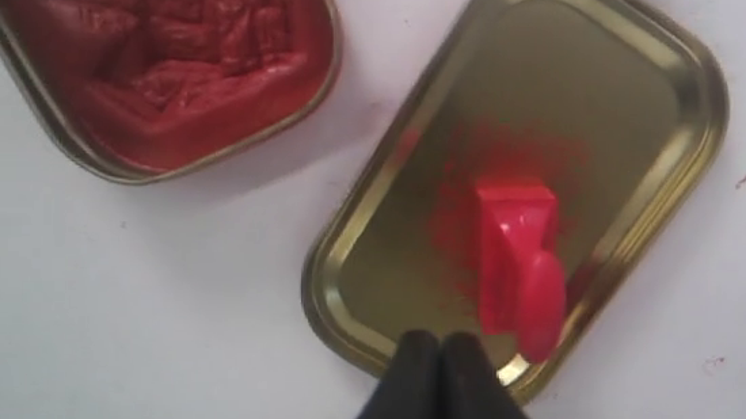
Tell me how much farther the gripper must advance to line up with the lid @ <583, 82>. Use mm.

99

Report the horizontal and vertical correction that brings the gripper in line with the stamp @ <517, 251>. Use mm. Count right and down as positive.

+20, -11

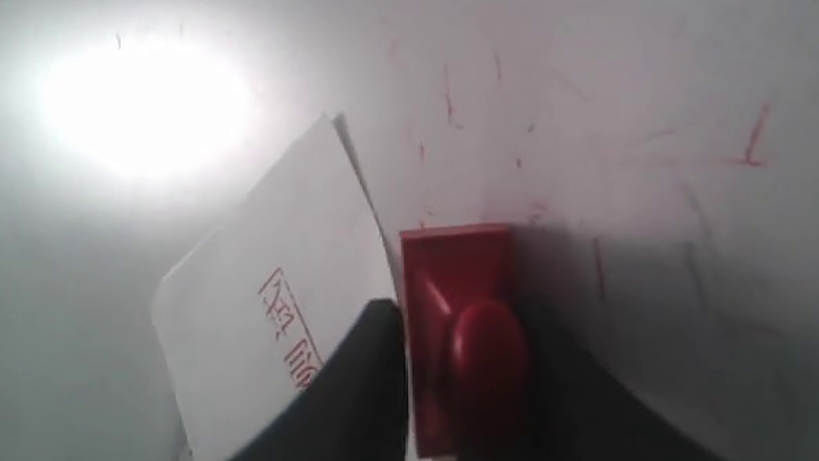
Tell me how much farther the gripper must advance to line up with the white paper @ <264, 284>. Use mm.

73

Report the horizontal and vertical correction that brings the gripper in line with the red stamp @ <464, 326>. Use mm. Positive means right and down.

+2, -20

